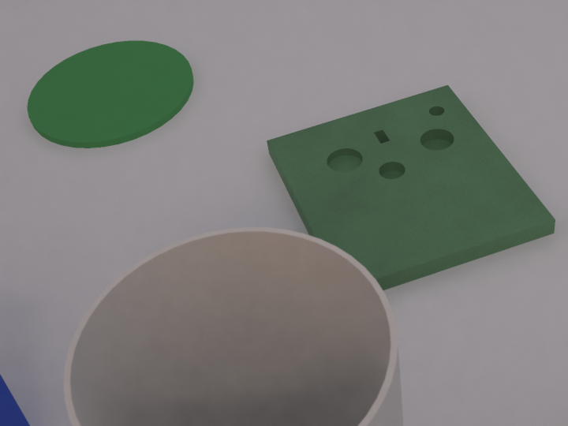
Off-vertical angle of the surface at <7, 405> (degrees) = 0 degrees
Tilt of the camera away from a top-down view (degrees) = 47 degrees
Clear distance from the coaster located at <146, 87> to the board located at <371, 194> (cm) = 6.6 centimetres
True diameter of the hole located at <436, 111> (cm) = 0.8 centimetres
